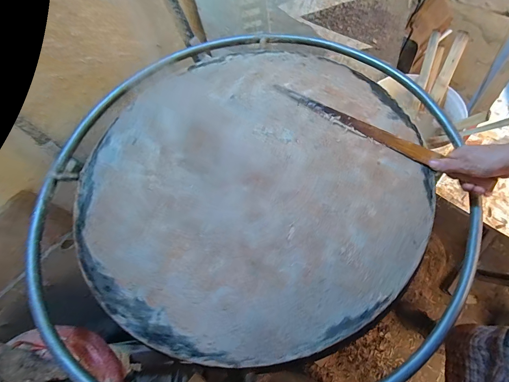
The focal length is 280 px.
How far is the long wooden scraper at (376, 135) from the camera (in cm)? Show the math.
Opposite edges: (278, 90), (496, 183)
Actual span ≈ 45.7 cm
Span in pixels = √((496 − 278)² + (183 − 90)²) = 237 px
Distance = focal length × actual span ÷ span in pixels = 280 × 45.7 ÷ 237 = 54.0 cm
